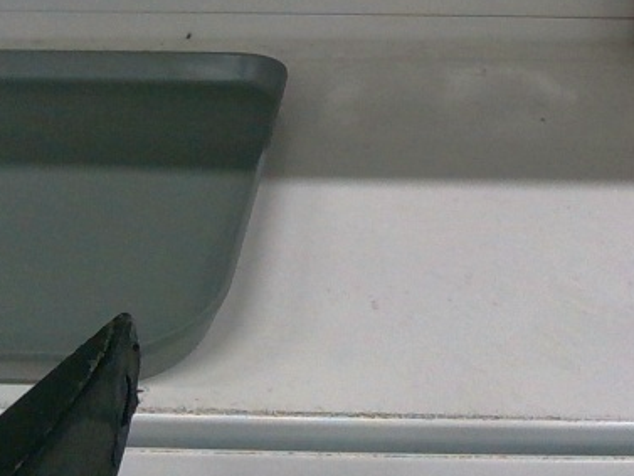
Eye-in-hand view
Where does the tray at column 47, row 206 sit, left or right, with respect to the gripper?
The answer is left.

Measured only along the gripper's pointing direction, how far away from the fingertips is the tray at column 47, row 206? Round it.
7 inches or so.

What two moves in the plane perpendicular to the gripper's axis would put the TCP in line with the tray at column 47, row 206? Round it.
Go 6 inches to the left and 3 inches down.

